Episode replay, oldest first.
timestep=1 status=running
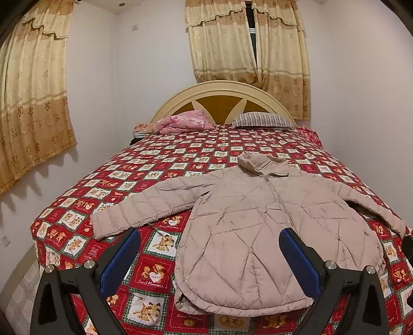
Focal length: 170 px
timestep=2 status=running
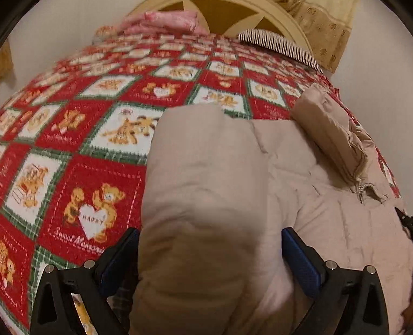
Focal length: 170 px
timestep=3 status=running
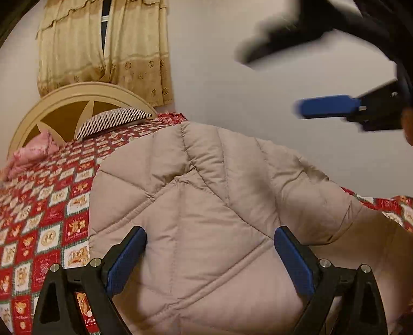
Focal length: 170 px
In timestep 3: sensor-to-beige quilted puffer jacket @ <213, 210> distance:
0.4 feet
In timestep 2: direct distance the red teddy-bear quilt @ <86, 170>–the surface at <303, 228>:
0.6 feet
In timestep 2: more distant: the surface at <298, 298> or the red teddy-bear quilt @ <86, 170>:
the red teddy-bear quilt @ <86, 170>
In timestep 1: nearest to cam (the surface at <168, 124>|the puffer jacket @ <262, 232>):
the puffer jacket @ <262, 232>
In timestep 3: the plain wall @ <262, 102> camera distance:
4.2 feet
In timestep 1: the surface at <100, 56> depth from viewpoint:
4.9 feet
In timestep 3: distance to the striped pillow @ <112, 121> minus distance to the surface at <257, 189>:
3.2 feet
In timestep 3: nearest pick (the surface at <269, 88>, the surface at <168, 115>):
the surface at <269, 88>
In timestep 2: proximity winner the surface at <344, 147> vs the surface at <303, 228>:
the surface at <303, 228>
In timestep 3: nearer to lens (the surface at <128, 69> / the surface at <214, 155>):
the surface at <214, 155>
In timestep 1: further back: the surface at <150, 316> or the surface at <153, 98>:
the surface at <153, 98>
